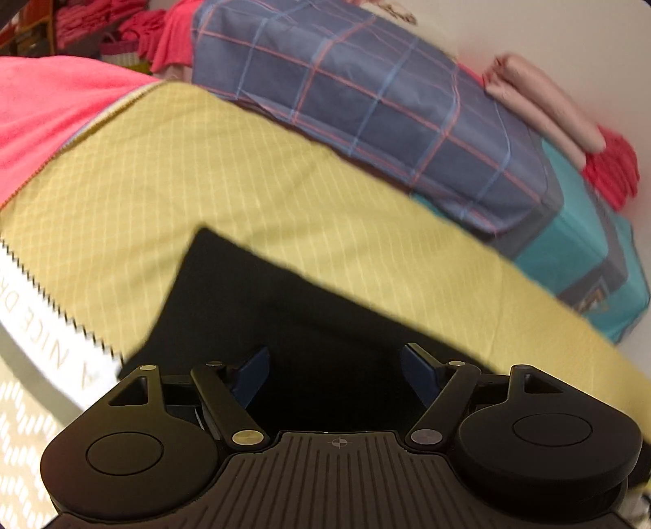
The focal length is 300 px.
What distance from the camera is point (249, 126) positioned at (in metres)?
0.280

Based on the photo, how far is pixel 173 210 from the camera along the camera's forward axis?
0.210m

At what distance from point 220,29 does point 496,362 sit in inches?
33.53

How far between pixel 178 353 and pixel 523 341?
0.327 meters

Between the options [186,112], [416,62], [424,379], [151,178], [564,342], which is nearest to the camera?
[424,379]

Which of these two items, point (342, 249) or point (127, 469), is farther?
point (342, 249)

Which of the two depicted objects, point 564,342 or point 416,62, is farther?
point 416,62

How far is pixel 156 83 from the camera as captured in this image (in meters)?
0.250

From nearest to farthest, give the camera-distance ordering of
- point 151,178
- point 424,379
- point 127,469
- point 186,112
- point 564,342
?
point 127,469 < point 424,379 < point 151,178 < point 186,112 < point 564,342

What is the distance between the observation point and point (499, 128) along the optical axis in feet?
2.063

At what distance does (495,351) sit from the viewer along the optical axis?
0.261 m

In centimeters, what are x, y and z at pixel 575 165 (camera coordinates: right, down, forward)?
(87.7, -39.3, 78.7)

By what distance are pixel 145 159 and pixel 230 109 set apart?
0.115 metres

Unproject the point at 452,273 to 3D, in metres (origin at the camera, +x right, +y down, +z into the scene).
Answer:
(0.115, 0.000, 0.281)

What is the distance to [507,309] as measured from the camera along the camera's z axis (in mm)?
290

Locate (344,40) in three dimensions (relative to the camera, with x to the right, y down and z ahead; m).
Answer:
(0.019, -0.549, 0.556)

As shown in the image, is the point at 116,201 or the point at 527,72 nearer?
the point at 116,201

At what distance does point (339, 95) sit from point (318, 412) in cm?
64.4

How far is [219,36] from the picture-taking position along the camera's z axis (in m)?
0.527

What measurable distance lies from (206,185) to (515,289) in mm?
343

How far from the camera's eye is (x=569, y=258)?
2.238 ft

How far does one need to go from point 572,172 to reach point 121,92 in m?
1.181

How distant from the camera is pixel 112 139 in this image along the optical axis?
0.689ft
